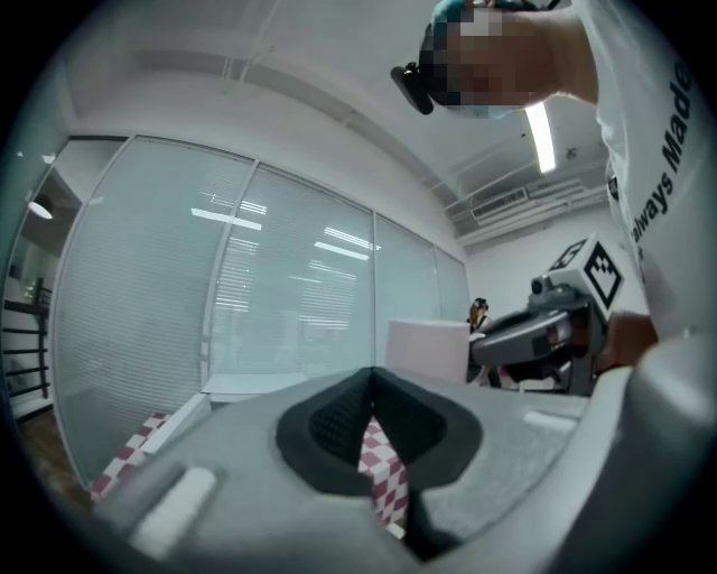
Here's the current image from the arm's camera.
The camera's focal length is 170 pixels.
[request] Which is the more distant of the point at (416, 234) and the point at (484, 264)? Use a full sentence.
[reply] Of the two, the point at (416, 234) and the point at (484, 264), the farther is the point at (484, 264).
[request] depth from camera for the point at (351, 232)
Use cm. Use a full sentence.
[reply] Relative to the camera, the point at (351, 232) sits at a depth of 156 cm.
[request] Which one is deeper in the image, the point at (396, 258) or the point at (458, 209)? Use a full sentence.
[reply] Seen from the camera, of the point at (458, 209) and the point at (396, 258) the further one is the point at (458, 209).
[request] How far does the point at (331, 294) lie from the point of view of this shot? Use cm. Use a full sentence.
[reply] Looking through the camera, the point at (331, 294) is about 132 cm away.
[request] Measure the point at (296, 145) to the point at (416, 234), straight line. Use cm. Use a full sentence.
[reply] The point at (296, 145) and the point at (416, 234) are 180 cm apart.
